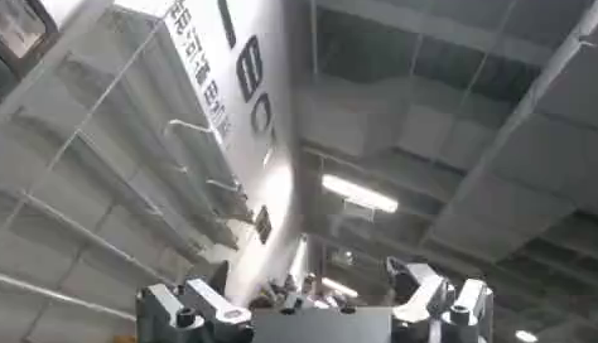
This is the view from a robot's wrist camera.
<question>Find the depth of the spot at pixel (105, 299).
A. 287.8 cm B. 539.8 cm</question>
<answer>A.</answer>
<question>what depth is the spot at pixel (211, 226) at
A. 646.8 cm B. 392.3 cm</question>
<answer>B.</answer>
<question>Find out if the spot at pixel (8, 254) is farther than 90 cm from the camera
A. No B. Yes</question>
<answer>B.</answer>
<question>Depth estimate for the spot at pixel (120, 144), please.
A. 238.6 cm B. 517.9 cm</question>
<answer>A.</answer>
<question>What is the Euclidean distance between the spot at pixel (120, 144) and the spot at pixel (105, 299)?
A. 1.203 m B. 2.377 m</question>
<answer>A.</answer>
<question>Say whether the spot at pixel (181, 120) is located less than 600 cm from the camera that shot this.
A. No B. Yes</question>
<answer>B.</answer>
